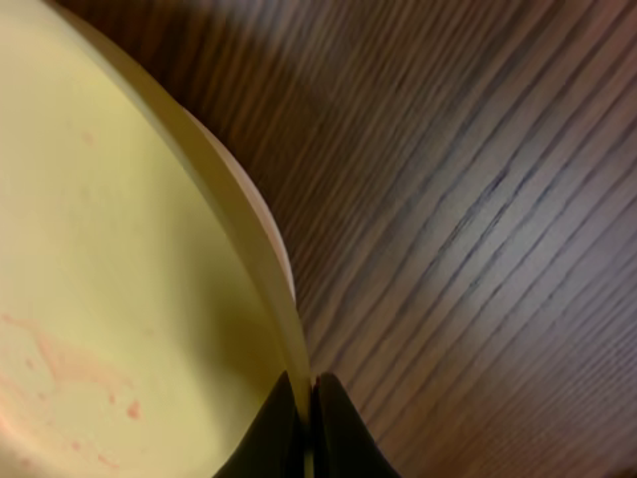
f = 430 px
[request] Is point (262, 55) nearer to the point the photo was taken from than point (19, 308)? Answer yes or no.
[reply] No
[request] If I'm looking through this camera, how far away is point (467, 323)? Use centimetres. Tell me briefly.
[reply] 18.3 centimetres or so.
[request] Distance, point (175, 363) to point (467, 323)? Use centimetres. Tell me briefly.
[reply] Just about 12.5 centimetres.
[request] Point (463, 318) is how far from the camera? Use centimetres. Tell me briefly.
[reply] Roughly 18.2 centimetres from the viewpoint.
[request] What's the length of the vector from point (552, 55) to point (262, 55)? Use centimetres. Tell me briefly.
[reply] About 9.2 centimetres apart.
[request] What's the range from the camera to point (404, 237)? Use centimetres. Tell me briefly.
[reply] 16.6 centimetres from the camera.
